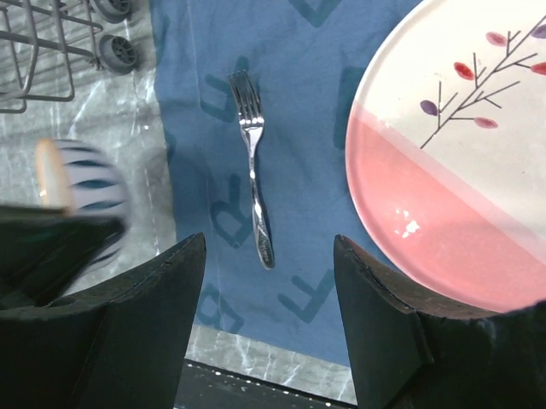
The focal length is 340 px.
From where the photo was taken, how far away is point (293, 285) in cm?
28.7

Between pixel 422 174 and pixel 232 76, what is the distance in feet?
0.546

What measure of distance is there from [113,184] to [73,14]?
235 mm

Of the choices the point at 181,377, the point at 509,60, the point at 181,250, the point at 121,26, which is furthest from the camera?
the point at 181,377

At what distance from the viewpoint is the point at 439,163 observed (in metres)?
0.215

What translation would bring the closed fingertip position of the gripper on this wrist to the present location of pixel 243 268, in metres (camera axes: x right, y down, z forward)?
(-0.027, 0.042, 0.159)

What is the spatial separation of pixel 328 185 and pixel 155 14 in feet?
0.728

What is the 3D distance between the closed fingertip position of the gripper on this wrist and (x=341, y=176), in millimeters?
117

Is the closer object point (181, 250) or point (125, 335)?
point (125, 335)

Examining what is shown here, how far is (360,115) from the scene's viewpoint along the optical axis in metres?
0.229

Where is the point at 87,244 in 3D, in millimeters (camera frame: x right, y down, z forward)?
(-131, 29, 226)

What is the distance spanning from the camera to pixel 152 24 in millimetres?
305

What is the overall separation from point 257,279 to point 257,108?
150 millimetres

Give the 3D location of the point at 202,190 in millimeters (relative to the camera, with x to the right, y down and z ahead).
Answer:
(-71, -12, 311)

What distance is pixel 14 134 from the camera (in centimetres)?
44.7

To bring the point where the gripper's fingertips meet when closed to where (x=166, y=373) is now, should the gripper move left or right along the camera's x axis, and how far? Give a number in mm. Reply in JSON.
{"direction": "left", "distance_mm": 29}

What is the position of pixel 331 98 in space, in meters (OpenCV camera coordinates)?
(0.038, -0.075, 0.241)

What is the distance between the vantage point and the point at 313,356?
291 mm

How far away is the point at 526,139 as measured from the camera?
192 millimetres

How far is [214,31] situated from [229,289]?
9.02 inches

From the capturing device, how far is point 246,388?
33.8 centimetres

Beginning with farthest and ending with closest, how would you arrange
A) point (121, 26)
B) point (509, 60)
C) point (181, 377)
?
point (181, 377) → point (121, 26) → point (509, 60)

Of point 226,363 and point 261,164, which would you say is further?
point 226,363

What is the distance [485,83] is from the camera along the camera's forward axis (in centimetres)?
19.6

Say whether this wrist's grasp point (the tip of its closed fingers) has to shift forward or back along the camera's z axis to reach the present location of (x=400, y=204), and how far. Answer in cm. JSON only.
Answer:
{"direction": "forward", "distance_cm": 8.1}

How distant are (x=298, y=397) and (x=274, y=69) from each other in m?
0.290
